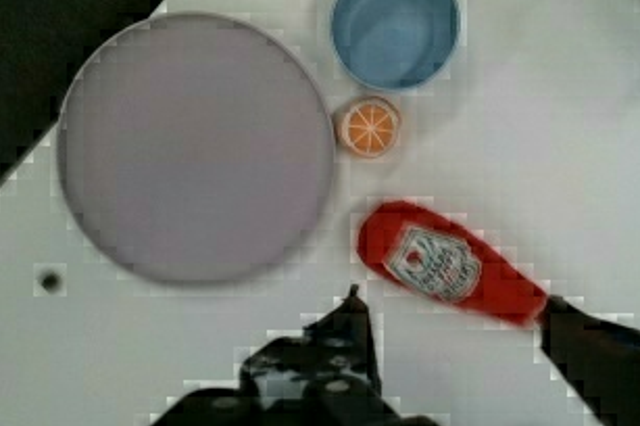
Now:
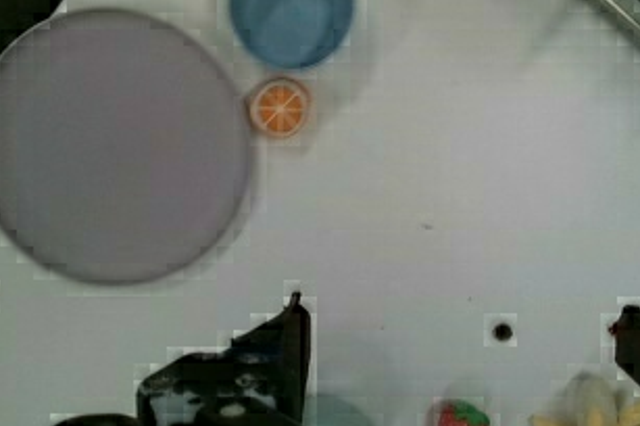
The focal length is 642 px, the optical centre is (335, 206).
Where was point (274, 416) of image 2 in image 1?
on the gripper
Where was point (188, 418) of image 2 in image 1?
on the gripper
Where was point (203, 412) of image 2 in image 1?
on the gripper
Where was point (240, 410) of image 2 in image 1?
on the gripper
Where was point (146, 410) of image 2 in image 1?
on the gripper
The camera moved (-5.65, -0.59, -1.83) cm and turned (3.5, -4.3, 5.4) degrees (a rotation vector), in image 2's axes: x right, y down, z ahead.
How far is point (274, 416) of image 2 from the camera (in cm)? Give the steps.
In image 1: it moves with the camera, so can't triangulate
Depth by eye ≈ 10.0 cm
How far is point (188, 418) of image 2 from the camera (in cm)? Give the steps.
In image 1: it moves with the camera, so can't triangulate
Depth by eye ≈ 10.4 cm
